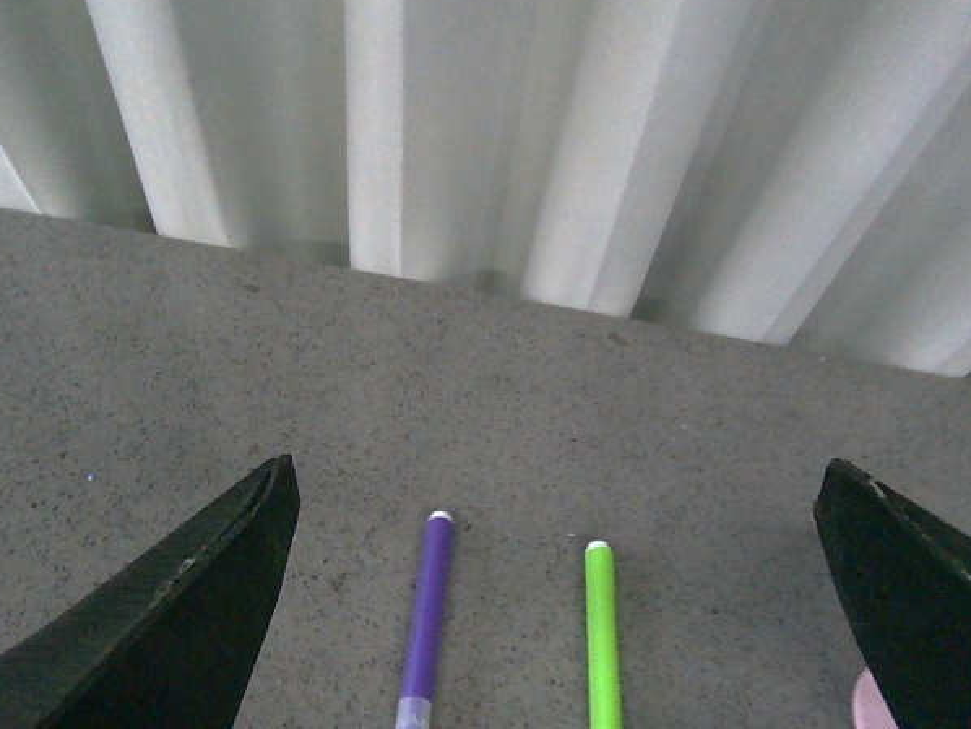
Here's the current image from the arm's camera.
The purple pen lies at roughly 12.4 in from the camera.
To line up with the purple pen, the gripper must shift left.
